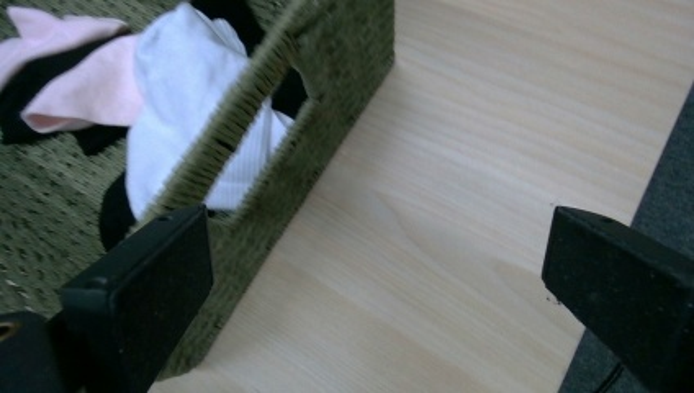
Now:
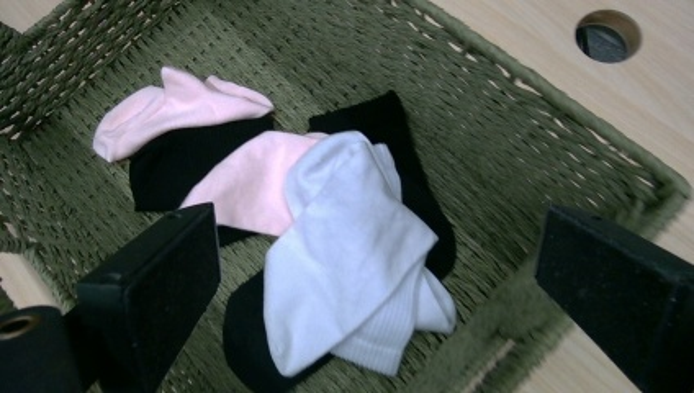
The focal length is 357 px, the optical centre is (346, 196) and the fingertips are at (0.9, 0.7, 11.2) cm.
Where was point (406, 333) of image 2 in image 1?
[259, 162]
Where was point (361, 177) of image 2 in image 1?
[184, 27]
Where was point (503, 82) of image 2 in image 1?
out of view
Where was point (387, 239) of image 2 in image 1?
[222, 77]
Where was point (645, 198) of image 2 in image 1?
out of view
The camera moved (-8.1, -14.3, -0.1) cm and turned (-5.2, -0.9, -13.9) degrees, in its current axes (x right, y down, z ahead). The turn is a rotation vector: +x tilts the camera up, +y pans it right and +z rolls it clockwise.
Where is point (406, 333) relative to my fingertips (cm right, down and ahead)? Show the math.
Match in image 1: (259, 162)
Lens distortion: small
With the camera's turn undone = (259, 162) rotated by (5.2, 0.9, 13.9) degrees = (278, 110)
Disparity in y = 110 - 333 = -223 px
Pixels from centre = 110 - 196 = -86 px
Depth = (focal length * move down - pixels from centre * move ahead) / disparity = (357 * (-14.3) - (-86) * (-0.1)) / (-223) = (-5105.1 - 8.6) / (-223) = -5113.7 / (-223) = 22.9 cm
Right of the camera = (x - centre x) * depth / focal length = (406 - 346) * 22.9 / 357 = 3.8 cm
Down from the camera = (y - centre y) * depth / focal length = (333 - 196) * 22.9 / 357 = 8.8 cm
From the fingertips = (right, down, depth) - fingertips = (3.8, 8.8, 22.9) - (0.9, 0.7, 11.2) = (2.9, 8.1, 11.7) cm
Between the fingers? no
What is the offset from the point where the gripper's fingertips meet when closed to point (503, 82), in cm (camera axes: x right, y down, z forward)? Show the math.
Match in image 1: out of view, so can't triangulate
Depth: about 17.1 cm
Right of the camera = (x - centre x) * depth / focal length = (503 - 346) * 17.1 / 357 = 7.5 cm
Down from the camera = (y - centre y) * depth / focal length = (82 - 196) * 17.1 / 357 = -5.5 cm
From the fingertips = (right, down, depth) - fingertips = (7.5, -5.5, 17.1) - (0.9, 0.7, 11.2) = (6.6, -6.2, 5.9) cm
Between the fingers? no
